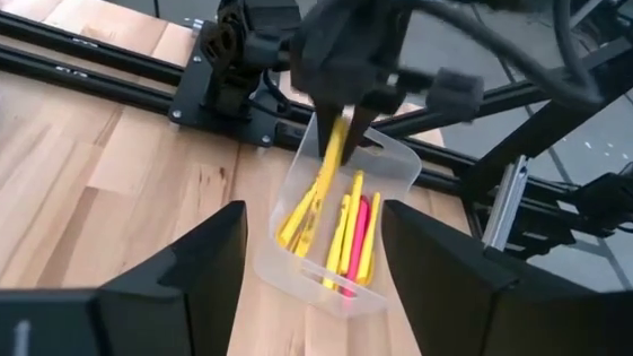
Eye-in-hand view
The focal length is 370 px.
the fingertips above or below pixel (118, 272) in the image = above
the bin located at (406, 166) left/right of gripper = right
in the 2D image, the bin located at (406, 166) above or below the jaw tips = above
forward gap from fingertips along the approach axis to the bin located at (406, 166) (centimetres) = 30.8
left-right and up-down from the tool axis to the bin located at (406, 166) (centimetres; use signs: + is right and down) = 13.5, 10.4
